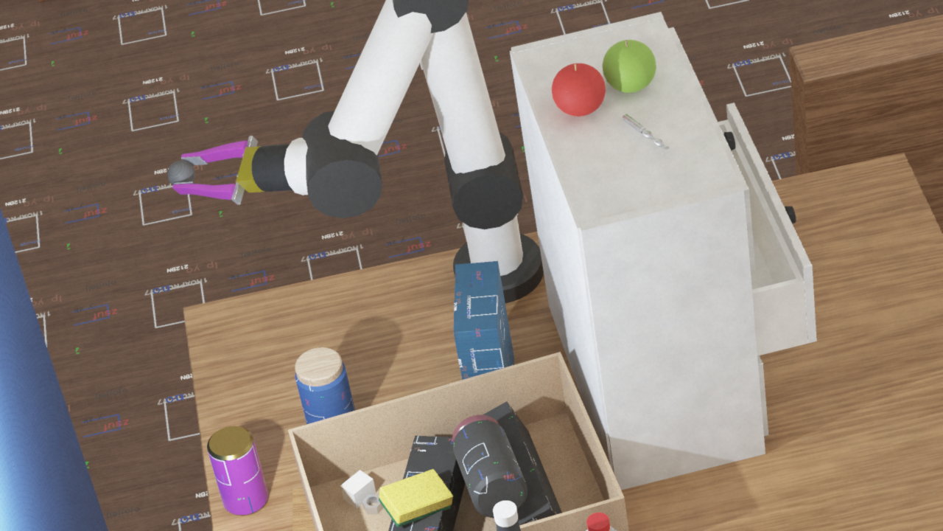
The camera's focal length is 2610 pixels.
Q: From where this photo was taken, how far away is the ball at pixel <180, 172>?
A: 3.79 m
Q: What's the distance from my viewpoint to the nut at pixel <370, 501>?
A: 3.69 m
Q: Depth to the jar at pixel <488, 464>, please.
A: 3.49 m
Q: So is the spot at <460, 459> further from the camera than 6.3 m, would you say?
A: no
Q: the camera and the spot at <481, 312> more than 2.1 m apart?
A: yes
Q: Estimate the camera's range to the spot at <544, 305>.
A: 3.96 m
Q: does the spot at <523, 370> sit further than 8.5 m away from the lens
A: no
